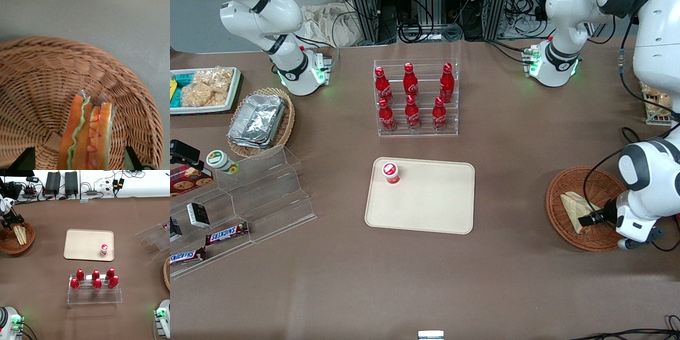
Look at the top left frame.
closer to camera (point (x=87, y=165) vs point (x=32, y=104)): Point (x=87, y=165)
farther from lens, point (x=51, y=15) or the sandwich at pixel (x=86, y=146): Point (x=51, y=15)
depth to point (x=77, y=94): 20.7 cm
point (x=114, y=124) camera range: 22.7 cm
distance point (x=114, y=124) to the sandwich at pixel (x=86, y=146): 8.7 cm
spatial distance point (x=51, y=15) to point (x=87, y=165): 18.8 cm
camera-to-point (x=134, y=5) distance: 21.1 cm
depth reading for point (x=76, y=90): 21.9 cm
